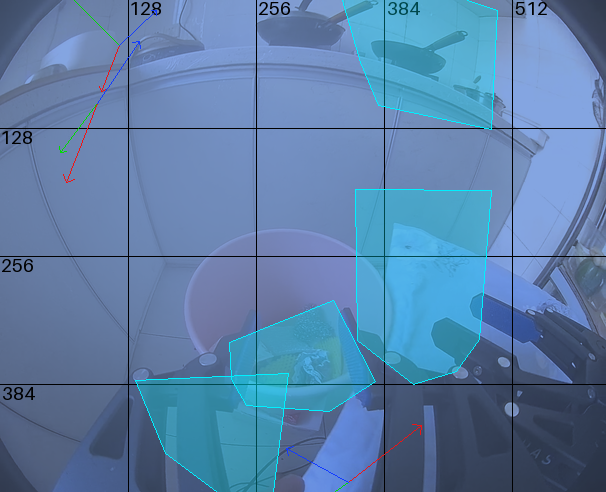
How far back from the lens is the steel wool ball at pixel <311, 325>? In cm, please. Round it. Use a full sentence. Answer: The camera sees the steel wool ball at pixel <311, 325> at a depth of 38 cm.
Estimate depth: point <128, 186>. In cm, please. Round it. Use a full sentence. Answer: The range from the camera to point <128, 186> is 53 cm.
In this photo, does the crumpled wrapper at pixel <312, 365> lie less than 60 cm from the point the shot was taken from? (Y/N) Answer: Y
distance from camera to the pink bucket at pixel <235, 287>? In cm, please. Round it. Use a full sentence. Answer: The distance between the camera and the pink bucket at pixel <235, 287> comes out to 32 cm.
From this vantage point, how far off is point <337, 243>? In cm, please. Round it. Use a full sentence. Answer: From the viewpoint of this photo, point <337, 243> is 31 cm away.
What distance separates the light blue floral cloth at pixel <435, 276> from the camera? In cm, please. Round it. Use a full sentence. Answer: From the viewpoint of this photo, the light blue floral cloth at pixel <435, 276> is 30 cm away.
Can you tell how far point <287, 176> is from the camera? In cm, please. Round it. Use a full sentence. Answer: The depth of point <287, 176> is 66 cm.
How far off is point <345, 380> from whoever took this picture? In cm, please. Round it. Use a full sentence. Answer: The estimated depth of point <345, 380> from the camera is 17 cm.
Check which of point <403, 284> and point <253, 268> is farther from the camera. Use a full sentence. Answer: From the camera's viewpoint, the farther of point <403, 284> and point <253, 268> is point <253, 268>.
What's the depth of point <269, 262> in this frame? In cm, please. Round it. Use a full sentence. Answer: The z-distance from the camera to point <269, 262> is 34 cm.
